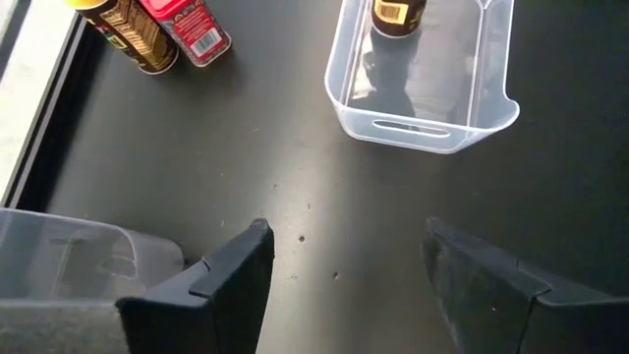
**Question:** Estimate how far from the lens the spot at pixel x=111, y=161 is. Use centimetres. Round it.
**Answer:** 33

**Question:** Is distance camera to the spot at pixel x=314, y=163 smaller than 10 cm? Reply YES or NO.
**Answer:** NO.

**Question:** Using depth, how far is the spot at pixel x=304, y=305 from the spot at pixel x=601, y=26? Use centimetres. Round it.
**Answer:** 39

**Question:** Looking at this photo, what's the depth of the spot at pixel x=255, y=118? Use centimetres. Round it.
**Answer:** 33

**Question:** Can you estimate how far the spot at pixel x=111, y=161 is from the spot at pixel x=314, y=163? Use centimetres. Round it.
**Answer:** 21

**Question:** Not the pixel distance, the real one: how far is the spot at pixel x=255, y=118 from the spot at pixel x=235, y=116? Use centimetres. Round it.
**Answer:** 2

